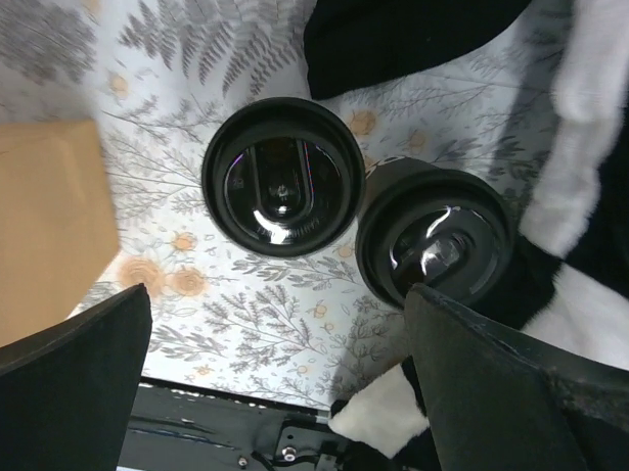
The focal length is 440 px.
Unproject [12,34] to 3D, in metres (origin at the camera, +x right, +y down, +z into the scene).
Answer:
(-0.216, -0.144, 0.298)

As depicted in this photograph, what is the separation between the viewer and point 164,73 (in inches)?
12.39

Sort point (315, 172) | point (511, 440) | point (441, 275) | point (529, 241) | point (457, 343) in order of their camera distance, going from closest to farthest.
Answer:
point (511, 440) → point (457, 343) → point (315, 172) → point (441, 275) → point (529, 241)

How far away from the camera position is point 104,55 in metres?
0.308

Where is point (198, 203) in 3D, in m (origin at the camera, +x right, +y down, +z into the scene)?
(-0.095, -0.026, 0.356)

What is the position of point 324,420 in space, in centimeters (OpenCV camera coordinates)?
(1.0, 18.9, 45.2)

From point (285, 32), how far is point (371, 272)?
180mm

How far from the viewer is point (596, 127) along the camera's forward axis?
9.48 inches

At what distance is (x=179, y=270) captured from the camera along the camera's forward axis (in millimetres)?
378

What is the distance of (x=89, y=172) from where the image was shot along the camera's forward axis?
0.311m

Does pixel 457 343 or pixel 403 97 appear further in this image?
pixel 403 97

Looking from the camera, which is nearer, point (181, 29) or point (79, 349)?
point (79, 349)

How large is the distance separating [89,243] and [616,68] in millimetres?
332

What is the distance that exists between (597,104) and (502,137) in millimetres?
111

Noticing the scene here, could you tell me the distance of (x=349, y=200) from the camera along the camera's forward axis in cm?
23.8

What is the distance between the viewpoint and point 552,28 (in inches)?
12.59

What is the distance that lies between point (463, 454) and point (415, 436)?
0.247 meters

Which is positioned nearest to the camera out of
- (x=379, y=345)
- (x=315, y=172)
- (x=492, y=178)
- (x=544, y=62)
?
(x=315, y=172)

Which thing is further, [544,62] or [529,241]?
[544,62]

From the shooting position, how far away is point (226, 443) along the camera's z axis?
0.457 meters

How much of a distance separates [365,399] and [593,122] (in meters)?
0.248

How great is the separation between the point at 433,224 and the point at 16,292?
0.225 m

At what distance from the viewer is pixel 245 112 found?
0.743ft
